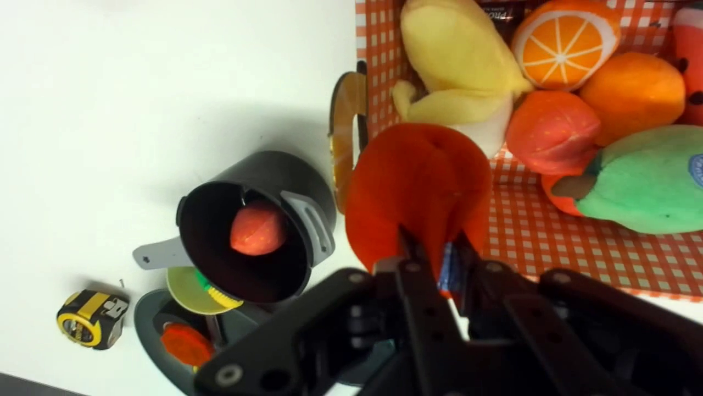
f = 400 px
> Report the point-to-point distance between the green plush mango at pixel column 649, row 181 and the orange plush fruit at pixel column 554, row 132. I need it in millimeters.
Roughly 54 millimeters.
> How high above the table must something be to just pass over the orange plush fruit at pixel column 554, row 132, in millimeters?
It reaches 72 millimeters.
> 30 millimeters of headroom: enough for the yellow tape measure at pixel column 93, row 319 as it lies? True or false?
False
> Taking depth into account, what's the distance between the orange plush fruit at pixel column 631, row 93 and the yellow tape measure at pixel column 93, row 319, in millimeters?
Around 568 millimeters, point to point.
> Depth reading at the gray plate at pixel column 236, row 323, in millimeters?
Close to 472 millimeters.
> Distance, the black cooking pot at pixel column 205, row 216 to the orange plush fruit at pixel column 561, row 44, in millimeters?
Approximately 290 millimeters.
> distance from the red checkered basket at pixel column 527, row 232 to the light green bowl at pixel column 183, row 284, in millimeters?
The distance is about 296 millimeters.
